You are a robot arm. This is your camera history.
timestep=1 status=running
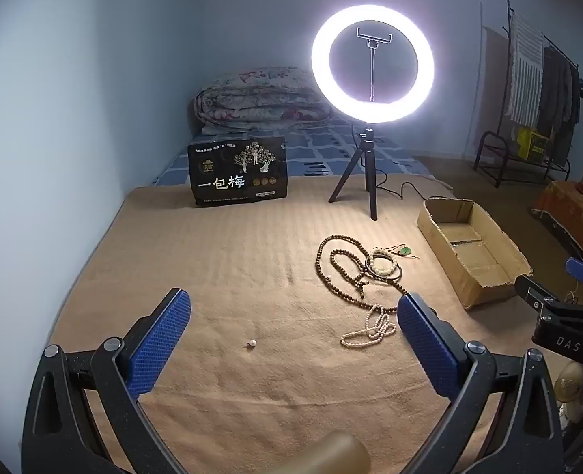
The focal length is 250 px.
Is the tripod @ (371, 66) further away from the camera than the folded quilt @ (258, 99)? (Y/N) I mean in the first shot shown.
N
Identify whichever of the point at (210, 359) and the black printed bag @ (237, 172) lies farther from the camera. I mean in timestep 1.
the black printed bag @ (237, 172)
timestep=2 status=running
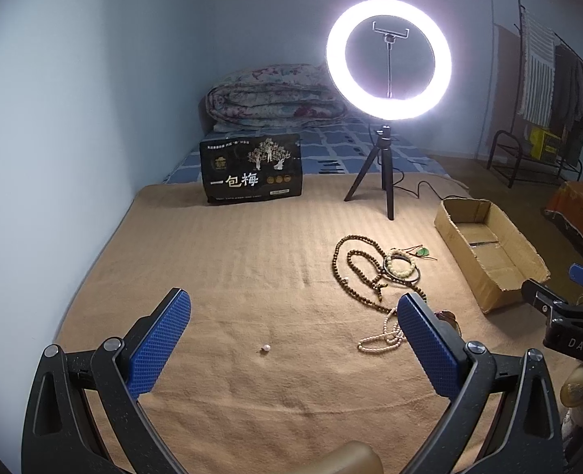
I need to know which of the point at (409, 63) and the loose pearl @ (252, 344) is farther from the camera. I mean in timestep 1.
the point at (409, 63)
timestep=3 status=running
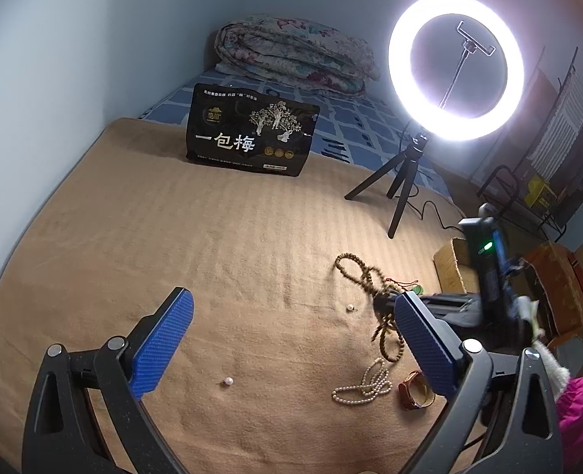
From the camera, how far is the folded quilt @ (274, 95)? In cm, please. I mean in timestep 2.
106.3cm
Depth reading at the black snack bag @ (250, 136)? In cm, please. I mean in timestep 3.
42.9cm
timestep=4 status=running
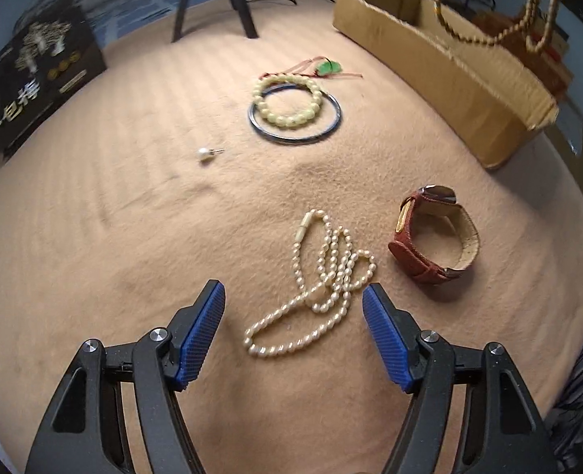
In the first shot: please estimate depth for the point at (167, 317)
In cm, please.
8.7cm
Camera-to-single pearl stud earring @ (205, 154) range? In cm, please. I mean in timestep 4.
15.9cm
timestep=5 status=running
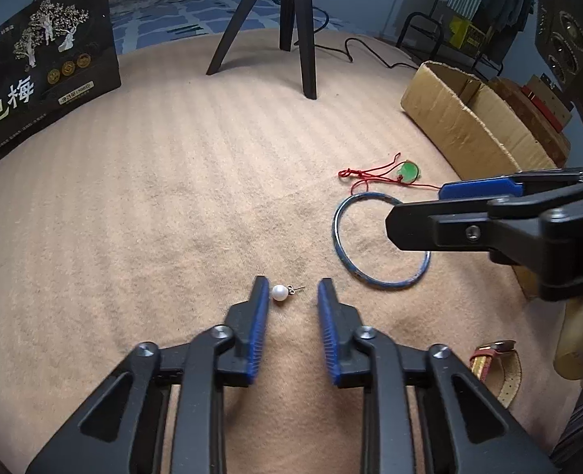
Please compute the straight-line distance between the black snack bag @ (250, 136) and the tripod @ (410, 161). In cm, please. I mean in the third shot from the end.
30.0cm
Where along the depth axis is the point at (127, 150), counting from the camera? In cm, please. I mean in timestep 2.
54.8cm
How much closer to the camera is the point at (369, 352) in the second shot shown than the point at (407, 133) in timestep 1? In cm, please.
143.2cm
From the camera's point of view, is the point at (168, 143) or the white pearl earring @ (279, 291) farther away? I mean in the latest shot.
the point at (168, 143)
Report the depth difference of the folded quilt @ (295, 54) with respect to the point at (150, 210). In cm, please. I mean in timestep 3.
51.0cm
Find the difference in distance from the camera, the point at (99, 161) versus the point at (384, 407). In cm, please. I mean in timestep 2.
20.4cm
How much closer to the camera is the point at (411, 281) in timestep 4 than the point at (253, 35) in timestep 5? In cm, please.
16.2cm
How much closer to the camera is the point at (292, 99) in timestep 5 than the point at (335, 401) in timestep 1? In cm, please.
3.8cm
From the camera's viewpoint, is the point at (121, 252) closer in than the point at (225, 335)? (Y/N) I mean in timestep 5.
N
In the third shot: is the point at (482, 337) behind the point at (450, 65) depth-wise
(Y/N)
N
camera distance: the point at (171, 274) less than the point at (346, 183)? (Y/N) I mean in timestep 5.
Y
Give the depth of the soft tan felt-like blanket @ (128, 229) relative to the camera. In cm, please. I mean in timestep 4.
14.3cm
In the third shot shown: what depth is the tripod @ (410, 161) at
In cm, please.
40.8cm
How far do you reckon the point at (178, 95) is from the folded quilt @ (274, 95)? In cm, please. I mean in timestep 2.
46.0cm
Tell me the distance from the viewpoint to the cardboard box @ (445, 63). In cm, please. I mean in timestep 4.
13.1cm
